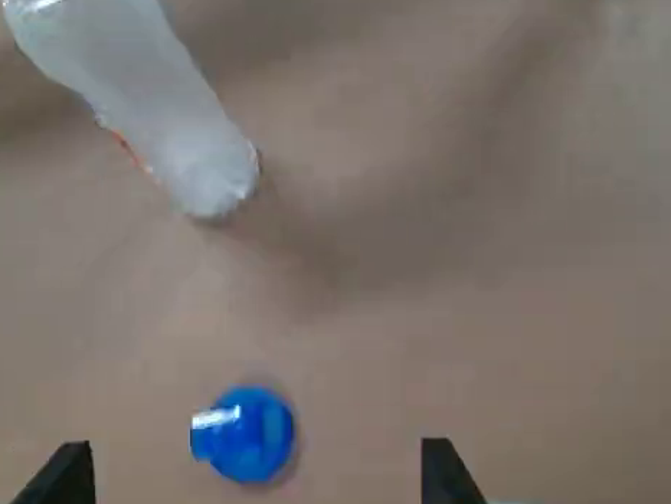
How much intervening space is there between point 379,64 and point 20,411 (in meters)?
0.424

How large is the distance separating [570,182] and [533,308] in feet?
0.318

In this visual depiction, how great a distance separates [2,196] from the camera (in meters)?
0.553

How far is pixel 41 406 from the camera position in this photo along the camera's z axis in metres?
0.436

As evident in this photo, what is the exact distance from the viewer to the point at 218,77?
0.535m

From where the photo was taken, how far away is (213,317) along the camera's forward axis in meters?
0.430

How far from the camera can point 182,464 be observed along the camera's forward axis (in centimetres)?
38.7

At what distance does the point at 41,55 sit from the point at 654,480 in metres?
0.403

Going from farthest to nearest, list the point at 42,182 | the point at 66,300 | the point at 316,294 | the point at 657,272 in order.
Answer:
the point at 42,182
the point at 66,300
the point at 316,294
the point at 657,272

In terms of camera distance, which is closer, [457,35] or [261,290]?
[261,290]

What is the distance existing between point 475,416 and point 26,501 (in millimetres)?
293

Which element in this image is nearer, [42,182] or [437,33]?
[437,33]

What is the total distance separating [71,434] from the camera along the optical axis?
41.9 centimetres

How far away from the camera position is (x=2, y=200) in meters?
0.551

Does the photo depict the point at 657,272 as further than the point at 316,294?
No

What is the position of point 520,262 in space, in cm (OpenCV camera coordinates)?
(12.4, 0.7, 38.6)

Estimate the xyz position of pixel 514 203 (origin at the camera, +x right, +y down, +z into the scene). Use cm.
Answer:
(12.6, -3.4, 40.4)

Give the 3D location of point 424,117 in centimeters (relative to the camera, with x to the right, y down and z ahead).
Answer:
(7.1, -11.0, 46.0)

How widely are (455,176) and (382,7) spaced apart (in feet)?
0.653

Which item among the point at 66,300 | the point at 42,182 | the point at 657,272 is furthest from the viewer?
the point at 42,182

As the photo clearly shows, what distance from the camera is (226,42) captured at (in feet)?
1.841

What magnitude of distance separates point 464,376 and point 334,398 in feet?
0.284

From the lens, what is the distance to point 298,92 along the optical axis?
50.8cm
